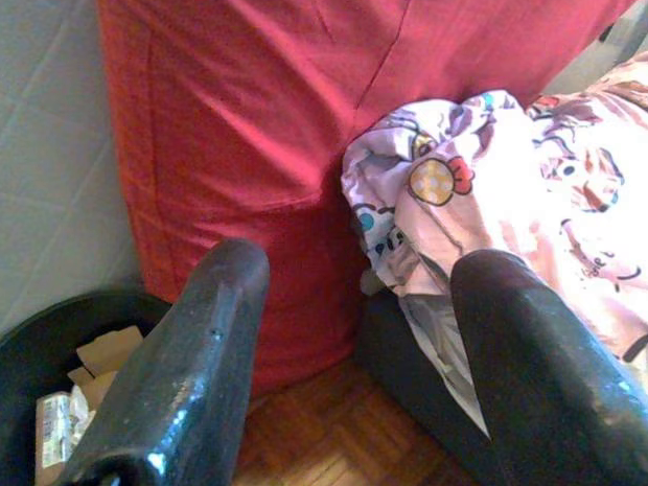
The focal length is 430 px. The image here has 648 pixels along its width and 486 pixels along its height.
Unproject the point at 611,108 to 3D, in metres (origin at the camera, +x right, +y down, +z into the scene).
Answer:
(0.629, -0.295, 0.895)

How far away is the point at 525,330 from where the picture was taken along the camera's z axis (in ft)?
0.225

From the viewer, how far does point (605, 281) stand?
0.500 meters

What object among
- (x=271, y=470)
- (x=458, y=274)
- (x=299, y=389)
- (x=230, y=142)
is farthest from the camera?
(x=299, y=389)

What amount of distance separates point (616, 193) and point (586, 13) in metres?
0.322

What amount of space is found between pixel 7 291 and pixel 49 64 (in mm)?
308

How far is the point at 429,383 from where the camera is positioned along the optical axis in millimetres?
695

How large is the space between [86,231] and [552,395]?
64.2 cm

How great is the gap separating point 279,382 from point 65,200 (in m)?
0.496

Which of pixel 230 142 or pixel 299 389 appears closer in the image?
pixel 230 142

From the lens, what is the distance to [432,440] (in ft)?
2.642

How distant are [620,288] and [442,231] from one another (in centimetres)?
22.5

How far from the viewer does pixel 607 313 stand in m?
0.486

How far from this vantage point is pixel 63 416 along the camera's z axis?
2.059 ft

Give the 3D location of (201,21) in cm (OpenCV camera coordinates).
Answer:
(-9.7, -17.5, 33.0)

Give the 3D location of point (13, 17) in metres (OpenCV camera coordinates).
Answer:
(-0.299, -0.218, 0.406)

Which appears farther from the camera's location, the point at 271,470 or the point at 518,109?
the point at 518,109

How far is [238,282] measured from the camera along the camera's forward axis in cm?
7.7

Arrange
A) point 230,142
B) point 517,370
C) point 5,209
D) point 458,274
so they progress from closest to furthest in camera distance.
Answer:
1. point 517,370
2. point 458,274
3. point 230,142
4. point 5,209

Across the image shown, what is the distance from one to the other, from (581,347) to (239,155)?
1.408 feet

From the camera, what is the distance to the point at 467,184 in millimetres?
530

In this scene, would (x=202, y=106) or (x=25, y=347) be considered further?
(x=25, y=347)

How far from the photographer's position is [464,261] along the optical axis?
0.328 ft
